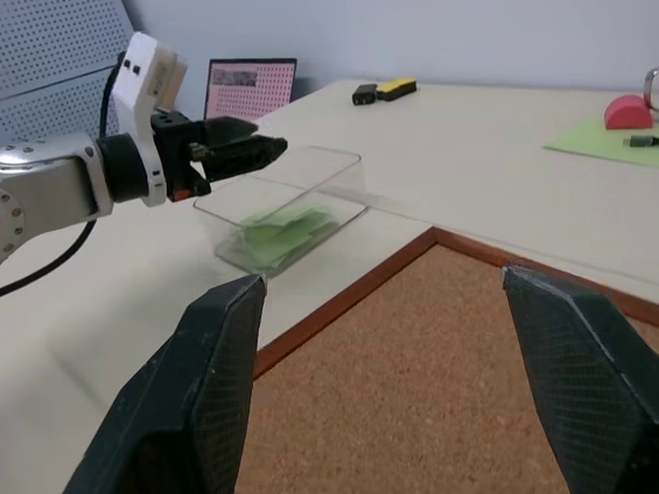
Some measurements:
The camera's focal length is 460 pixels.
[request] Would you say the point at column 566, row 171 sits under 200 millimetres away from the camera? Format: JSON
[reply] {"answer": false}
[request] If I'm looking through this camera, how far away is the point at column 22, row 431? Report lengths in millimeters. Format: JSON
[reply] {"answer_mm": 308}
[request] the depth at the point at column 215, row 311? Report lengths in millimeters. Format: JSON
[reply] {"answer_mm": 78}
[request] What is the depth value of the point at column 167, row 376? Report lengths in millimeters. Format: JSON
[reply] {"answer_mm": 65}
